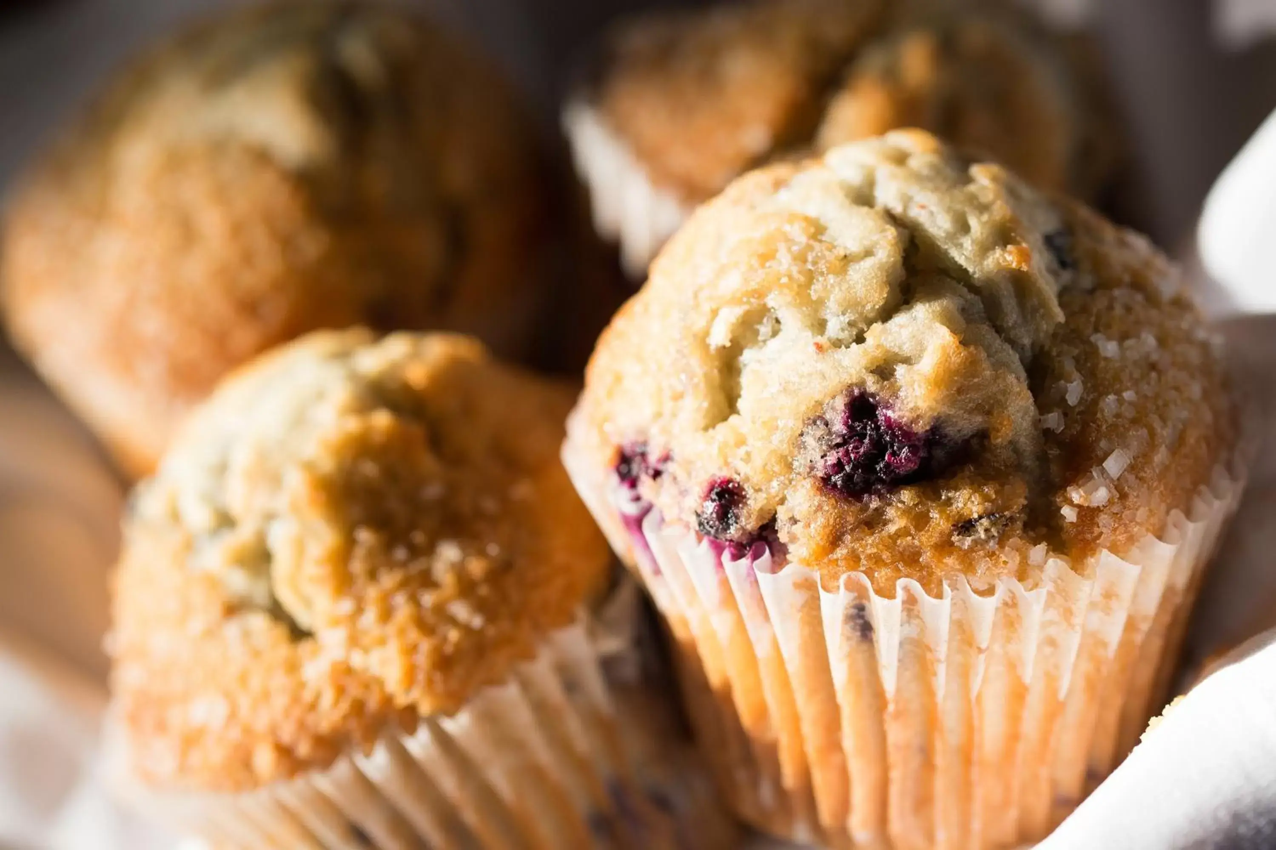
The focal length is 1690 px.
As far as I can tell, pixel <1209, 607> is 21.5 cm from the camera.
Of pixel <420, 576> and the dark blueberry at <870, 449>, the one with the larger depth is pixel <420, 576>.
The camera is separated from the cracked muffin dome at <909, 371> by 18.6 cm.
In this image, the depth of pixel <370, 376> is roughly 23.7 cm.
The range from the camera to pixel <386, 511> is 22.3 cm.
The vector from pixel <420, 576> to the dark blueberry at <870, 449> has a length of 6.5 cm.
